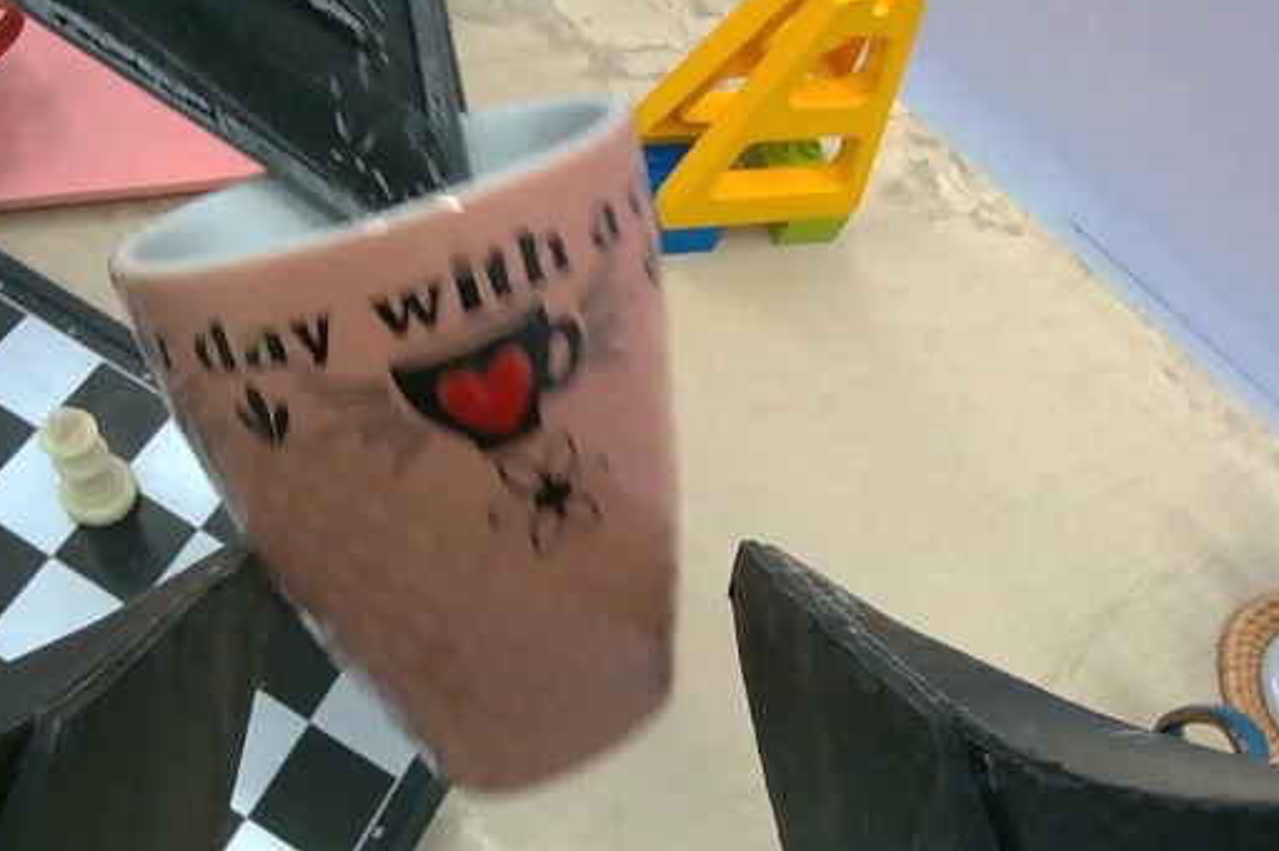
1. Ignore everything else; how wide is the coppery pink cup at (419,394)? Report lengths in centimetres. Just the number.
5.5
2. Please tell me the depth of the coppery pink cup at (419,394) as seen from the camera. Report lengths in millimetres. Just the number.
104
